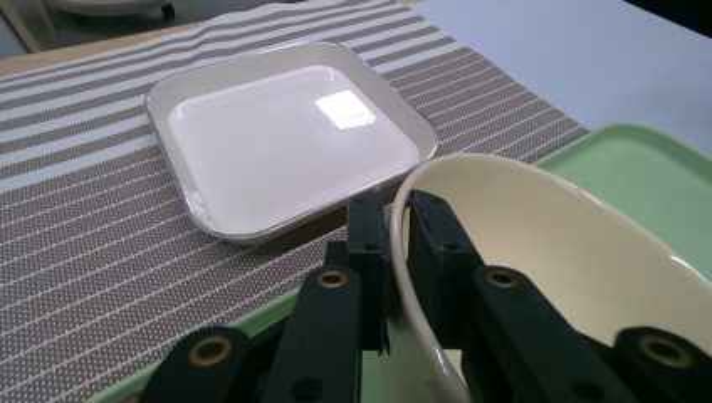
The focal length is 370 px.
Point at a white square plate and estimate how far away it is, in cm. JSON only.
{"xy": [286, 135], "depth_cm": 24.1}
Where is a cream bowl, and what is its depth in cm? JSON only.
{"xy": [554, 269], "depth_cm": 14.5}
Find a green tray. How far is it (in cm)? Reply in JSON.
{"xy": [647, 160], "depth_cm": 24.8}
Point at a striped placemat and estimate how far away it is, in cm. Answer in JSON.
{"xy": [93, 210], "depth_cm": 19.5}
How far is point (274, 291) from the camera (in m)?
0.172
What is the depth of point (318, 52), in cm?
28.9
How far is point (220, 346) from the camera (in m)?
0.059
